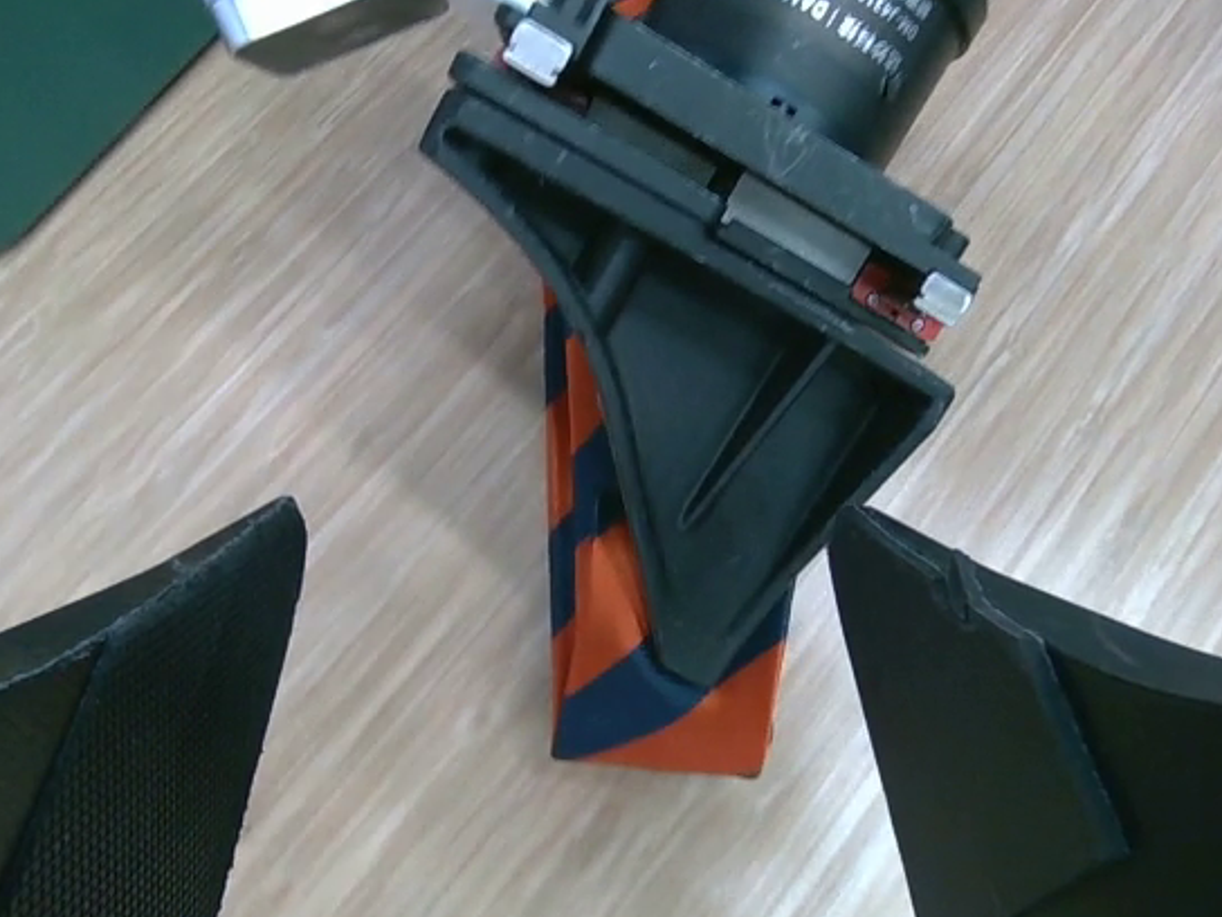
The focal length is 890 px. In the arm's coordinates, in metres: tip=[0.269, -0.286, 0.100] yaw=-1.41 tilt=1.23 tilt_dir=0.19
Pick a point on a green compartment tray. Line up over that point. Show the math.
Green compartment tray: at (41, 12)
Where the gripper would land: (593, 568)
Gap right in the image ≈ -0.145 m
Gap up in the image ≈ 0.144 m
Image right, in the arm's axes = (cos(yaw), sin(yaw)) = (cos(-1.41), sin(-1.41)) = (0.160, -0.987)
Image up, in the arm's axes = (-sin(yaw), cos(yaw)) = (0.987, 0.160)
Move = gap right × image right + gap up × image up = -0.145 × (0.160, -0.987) + 0.144 × (0.987, 0.160) = (0.119, 0.166) m
Goal = tip + move = (0.269, -0.286) + (0.119, 0.166) = (0.388, -0.120) m
Length of the move = √(0.119² + 0.166²) = 0.204 m
Lined up already (within 0.02 m)? 0.204 ≥ 0.02, so no
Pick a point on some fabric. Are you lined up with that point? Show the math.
Fabric: at (625, 713)
Where the gripper would land: (593, 568)
Gap right in the image ≈ 0.006 m
Gap up in the image ≈ -0.029 m
Image right, in the arm's axes = (cos(yaw), sin(yaw)) = (cos(-1.41), sin(-1.41)) = (0.160, -0.987)
Image up, in the arm's axes = (-sin(yaw), cos(yaw)) = (0.987, 0.160)
Move = gap right × image right + gap up × image up = 0.006 × (0.160, -0.987) + (-0.029) × (0.987, 0.160) = (-0.028, -0.011) m
Goal = tip + move = (0.269, -0.286) + (-0.028, -0.011) = (0.241, -0.297) m
Length of the move = √((-0.028)² + (-0.011)²) = 0.030 m
Lined up (within 0.02 m)? 0.030 ≥ 0.02, so no
